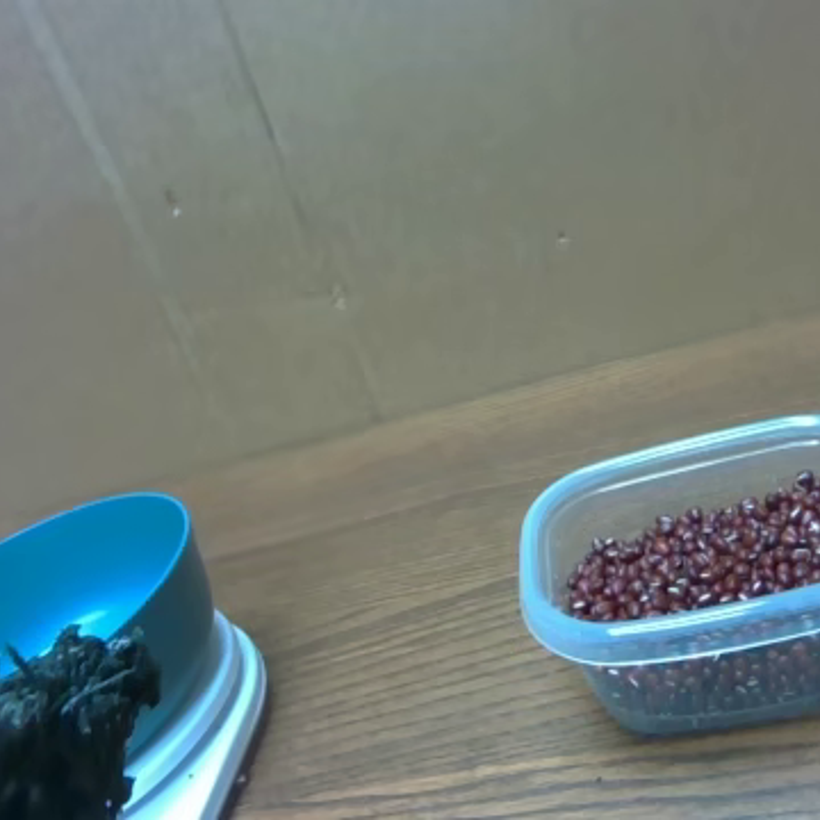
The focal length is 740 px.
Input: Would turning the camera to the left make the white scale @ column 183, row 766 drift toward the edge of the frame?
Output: no
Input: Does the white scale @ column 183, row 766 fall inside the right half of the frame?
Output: no
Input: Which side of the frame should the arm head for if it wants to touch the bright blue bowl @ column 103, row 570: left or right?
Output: left
